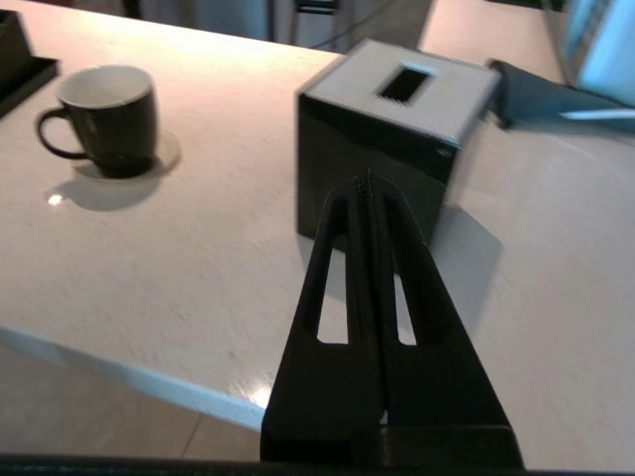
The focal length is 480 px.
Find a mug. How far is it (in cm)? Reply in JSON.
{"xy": [107, 119], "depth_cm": 44.5}
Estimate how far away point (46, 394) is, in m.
1.211
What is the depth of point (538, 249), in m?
0.459
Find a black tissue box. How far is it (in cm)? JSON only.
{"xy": [396, 119], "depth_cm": 33.3}
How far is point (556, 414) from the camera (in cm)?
34.0
